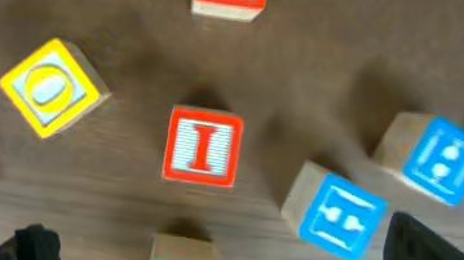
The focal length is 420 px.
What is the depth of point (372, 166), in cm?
21.0
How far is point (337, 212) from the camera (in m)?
0.178
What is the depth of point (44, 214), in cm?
20.2
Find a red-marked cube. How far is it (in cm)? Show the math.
Position in the image: (204, 130)
Edges: (197, 183), (208, 110)
Apparent size = sqrt((208 - 197)^2 + (183 - 110)^2) = 74 px
True size: about 3.1 cm
Distance from the camera = focal length * true size / apparent size = 420 * 3.1 / 74 = 17.6 cm
